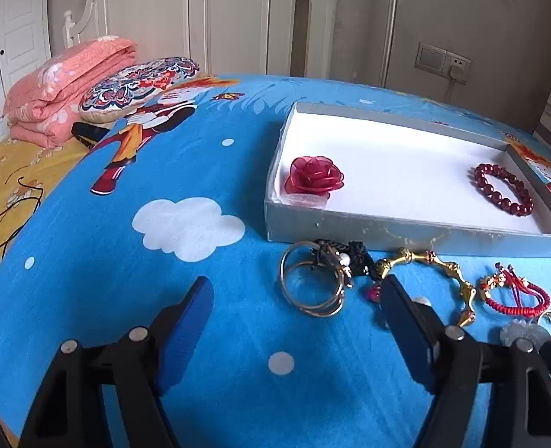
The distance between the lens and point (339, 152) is 245 mm.
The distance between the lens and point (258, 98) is 356 mm.
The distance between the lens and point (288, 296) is 143 mm.
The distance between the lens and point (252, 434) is 93 mm.
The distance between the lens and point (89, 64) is 683 mm.
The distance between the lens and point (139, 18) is 760 mm.
